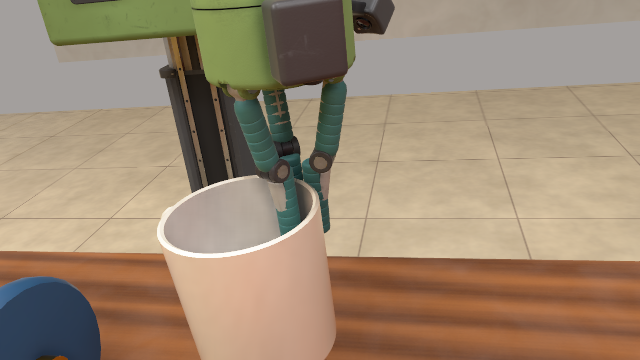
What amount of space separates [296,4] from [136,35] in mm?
581

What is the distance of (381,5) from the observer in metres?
0.33

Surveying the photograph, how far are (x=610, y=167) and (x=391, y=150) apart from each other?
1046 mm

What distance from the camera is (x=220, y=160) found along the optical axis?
99.4cm

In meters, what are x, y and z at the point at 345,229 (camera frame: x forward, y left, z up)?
(2.070, -0.104, -0.201)

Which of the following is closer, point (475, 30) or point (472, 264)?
point (472, 264)

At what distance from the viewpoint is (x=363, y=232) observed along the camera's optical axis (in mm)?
2034

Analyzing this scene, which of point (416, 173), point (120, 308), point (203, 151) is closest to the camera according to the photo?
point (120, 308)

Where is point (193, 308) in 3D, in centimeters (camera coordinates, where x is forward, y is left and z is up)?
(26.8, 6.6, -6.8)

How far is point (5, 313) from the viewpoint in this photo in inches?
10.66

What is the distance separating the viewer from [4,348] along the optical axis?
0.885 feet

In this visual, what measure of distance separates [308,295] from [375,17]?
178 mm

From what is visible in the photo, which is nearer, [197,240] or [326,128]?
[326,128]

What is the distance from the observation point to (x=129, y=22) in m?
0.71

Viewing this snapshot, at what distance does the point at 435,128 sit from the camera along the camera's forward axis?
302.2cm

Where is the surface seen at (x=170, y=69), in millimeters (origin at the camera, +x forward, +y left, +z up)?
(931, 273, 202)

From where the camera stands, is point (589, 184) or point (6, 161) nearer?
point (589, 184)

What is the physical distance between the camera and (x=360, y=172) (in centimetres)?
256.2

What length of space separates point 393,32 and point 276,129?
5792 millimetres

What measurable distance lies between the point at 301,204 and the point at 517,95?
345.0cm

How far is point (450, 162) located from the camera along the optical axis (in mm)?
2559

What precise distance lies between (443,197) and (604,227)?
62.5cm

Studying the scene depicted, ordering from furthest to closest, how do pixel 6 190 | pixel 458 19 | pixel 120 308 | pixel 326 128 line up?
pixel 458 19 → pixel 6 190 → pixel 120 308 → pixel 326 128
